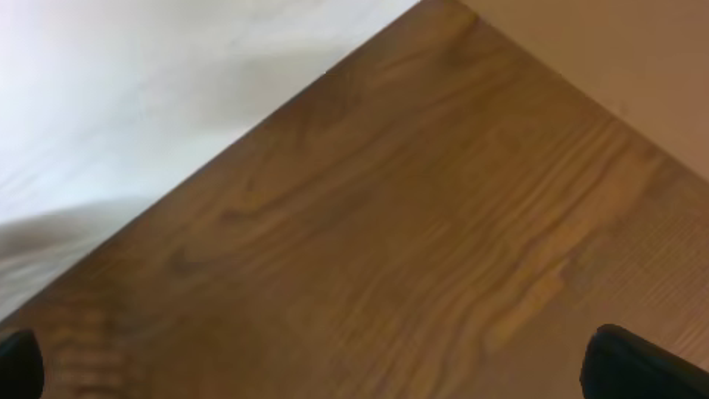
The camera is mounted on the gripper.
Q: distance between the tan panel @ 652,34 and the white wall @ 75,94?
(A) 24.9cm
(B) 6.4cm
(C) 12.6cm
(D) 49.2cm
D
If I'm looking through this camera, how far away is the tan panel @ 652,34?
(A) 43.2cm
(B) 75.5cm
A
Please tell me the depth of point 610,374 as seen from the camera.
(A) 19.1cm
(B) 6.4cm
(C) 9.2cm
(D) 13.3cm
C
